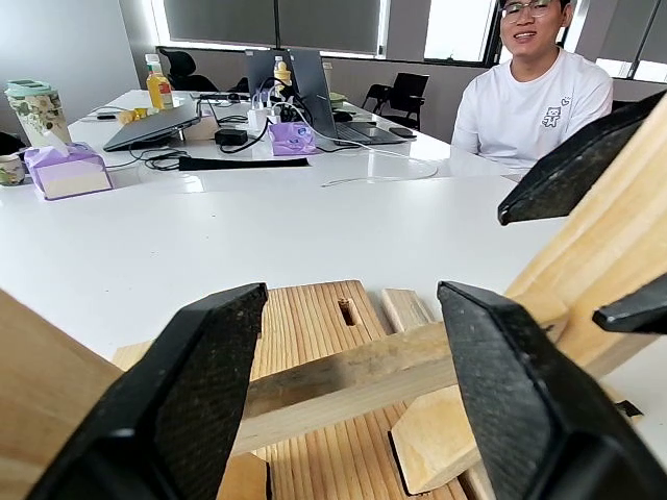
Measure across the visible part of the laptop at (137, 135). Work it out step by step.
Actual size ≈ 24.3 cm
Opposite edges: (103, 149), (197, 112)
Apparent size = √((197 - 103)² + (149 - 112)²) = 101 px
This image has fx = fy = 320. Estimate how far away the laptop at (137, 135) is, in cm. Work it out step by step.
Depth = focal length · actual size / apparent size = 320 · 24.3 / 101 = 77.0 cm
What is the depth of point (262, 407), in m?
0.101
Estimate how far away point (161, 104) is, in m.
1.073
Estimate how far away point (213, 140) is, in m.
0.910
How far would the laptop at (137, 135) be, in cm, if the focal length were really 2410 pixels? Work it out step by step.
Depth = focal length · actual size / apparent size = 2410 · 24.3 / 101 = 579.8 cm
